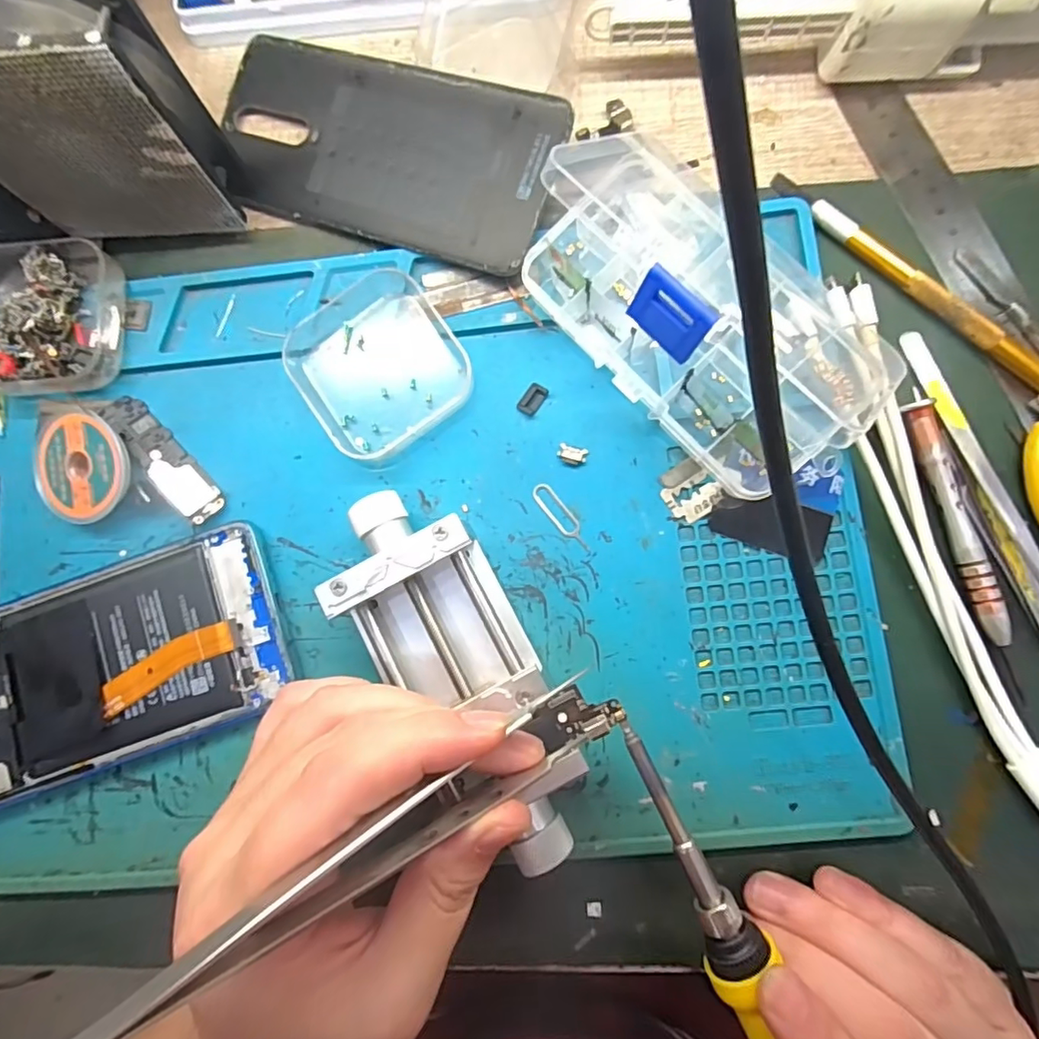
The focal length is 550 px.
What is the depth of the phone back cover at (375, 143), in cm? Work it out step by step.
Edge pixels: (225, 105), (545, 191)
Physical size: about 14.2 cm
Apparent size = sqrt((545 - 225)^2 + (191 - 105)^2) = 331 px
Distance = focal length * physical size / apparent size = 550 * 14.2 / 331 = 23.6 cm
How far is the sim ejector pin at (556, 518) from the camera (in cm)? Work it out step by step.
Edge pixels: (535, 486), (585, 545)
Physical size: about 3.1 cm
Apparent size = sqrt((585 - 535)^2 + (545 - 486)^2) = 77 px
Distance = focal length * physical size / apparent size = 550 * 3.1 / 77 = 22.1 cm
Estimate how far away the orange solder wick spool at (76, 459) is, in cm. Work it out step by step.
Edge pixels: (79, 408), (79, 525)
Physical size: about 4.8 cm
Apparent size = 525 - 408 = 117 px
Distance = focal length * physical size / apparent size = 550 * 4.8 / 117 = 22.6 cm
